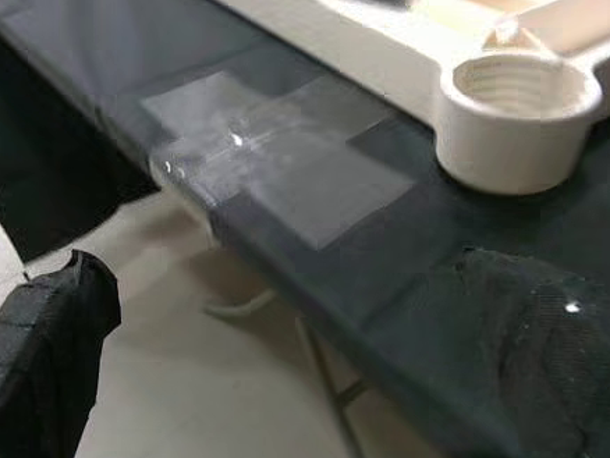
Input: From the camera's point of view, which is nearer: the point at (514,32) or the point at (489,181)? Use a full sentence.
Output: The nearer to the camera, of the point at (514,32) and the point at (489,181), is the point at (489,181).
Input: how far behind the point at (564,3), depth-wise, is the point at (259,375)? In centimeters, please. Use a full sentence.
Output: The depth of the point at (259,375) exceeds that of the point at (564,3) by 66.8 cm.
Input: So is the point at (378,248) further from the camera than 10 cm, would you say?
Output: yep
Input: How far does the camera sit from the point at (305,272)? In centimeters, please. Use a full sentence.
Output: From the viewpoint of this photo, the point at (305,272) is 19.9 cm away.
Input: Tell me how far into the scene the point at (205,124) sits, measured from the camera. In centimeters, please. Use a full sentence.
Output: The camera sees the point at (205,124) at a depth of 27.4 cm.
